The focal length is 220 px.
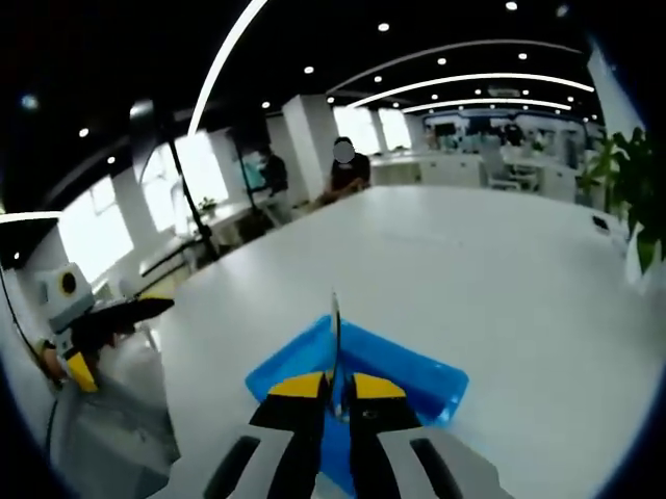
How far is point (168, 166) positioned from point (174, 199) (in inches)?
131.37

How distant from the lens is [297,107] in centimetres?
316.6

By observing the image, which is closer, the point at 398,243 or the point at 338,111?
the point at 398,243

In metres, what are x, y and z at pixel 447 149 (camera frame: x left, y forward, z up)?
(-2.583, 4.072, 2.691)

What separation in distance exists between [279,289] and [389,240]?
0.276 metres

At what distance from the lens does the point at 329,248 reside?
556 mm

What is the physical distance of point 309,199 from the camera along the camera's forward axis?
4.348 meters

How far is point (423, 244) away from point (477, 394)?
34.6 centimetres

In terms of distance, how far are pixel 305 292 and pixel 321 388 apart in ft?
1.054

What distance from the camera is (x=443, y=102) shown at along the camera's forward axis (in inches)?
161.65

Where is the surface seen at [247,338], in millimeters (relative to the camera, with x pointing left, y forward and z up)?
(142, 320, -117)

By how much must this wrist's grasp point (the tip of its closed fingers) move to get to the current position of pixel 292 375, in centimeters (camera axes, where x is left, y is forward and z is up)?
(5.0, 8.9, -5.7)

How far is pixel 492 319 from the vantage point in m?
0.227

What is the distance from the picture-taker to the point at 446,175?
216.7cm

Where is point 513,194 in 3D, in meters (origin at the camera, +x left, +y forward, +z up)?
(-0.703, 0.626, 0.281)

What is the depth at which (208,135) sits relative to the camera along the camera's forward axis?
3.044 m

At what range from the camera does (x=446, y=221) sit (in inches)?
20.93

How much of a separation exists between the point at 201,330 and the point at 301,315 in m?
0.218

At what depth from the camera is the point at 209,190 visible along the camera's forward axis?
3.391m

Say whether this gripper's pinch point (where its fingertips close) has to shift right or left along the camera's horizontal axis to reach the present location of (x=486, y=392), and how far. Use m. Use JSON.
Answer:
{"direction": "right", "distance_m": 0.144}

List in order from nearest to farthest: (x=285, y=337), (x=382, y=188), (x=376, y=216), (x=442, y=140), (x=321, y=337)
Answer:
(x=321, y=337)
(x=285, y=337)
(x=376, y=216)
(x=382, y=188)
(x=442, y=140)

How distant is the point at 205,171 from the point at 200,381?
13.639ft

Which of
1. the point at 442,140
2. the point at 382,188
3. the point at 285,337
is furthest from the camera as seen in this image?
the point at 442,140

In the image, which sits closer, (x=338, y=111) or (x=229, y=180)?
(x=229, y=180)

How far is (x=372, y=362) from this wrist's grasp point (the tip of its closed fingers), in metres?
0.089

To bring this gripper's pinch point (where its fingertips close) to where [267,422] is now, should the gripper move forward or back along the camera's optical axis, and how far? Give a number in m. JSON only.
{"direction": "back", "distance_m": 0.069}

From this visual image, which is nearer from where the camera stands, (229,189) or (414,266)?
(414,266)
